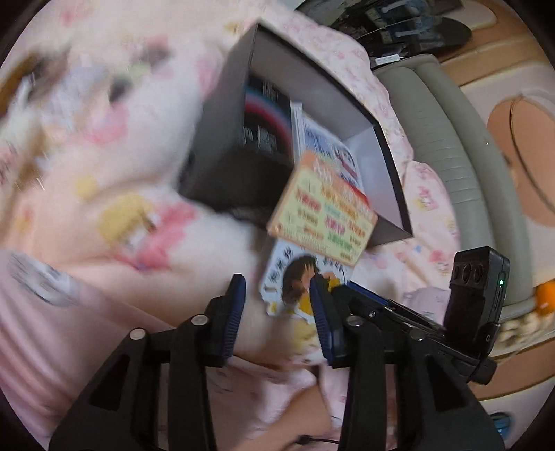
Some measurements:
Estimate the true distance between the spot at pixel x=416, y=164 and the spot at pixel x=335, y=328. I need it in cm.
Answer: 72.5cm
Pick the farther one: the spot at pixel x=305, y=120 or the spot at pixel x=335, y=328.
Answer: the spot at pixel x=305, y=120
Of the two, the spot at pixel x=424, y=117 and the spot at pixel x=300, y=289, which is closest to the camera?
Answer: the spot at pixel x=300, y=289
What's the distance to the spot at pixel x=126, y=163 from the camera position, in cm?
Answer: 12.3cm
